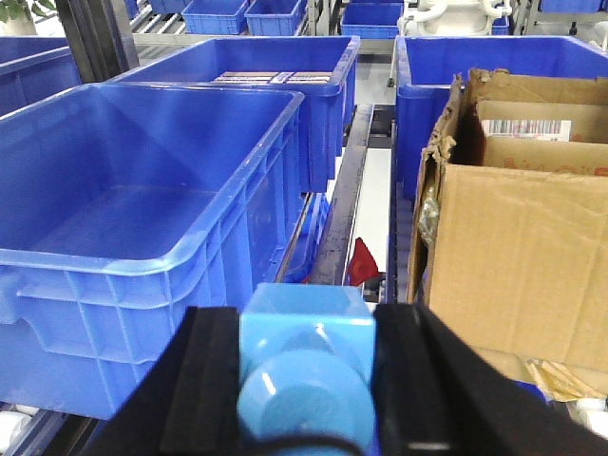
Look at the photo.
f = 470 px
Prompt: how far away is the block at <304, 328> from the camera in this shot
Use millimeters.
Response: Close to 102 millimeters.

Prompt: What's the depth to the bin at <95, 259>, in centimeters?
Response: Roughly 29.1 centimeters from the viewpoint.

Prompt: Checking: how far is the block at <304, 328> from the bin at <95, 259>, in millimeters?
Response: They're about 227 millimeters apart.

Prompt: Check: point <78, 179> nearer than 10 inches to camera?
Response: No.

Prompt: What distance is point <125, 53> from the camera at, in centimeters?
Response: Somewhere near 96.1 centimeters.

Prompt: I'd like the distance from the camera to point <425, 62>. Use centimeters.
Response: 104.3 centimeters or so.

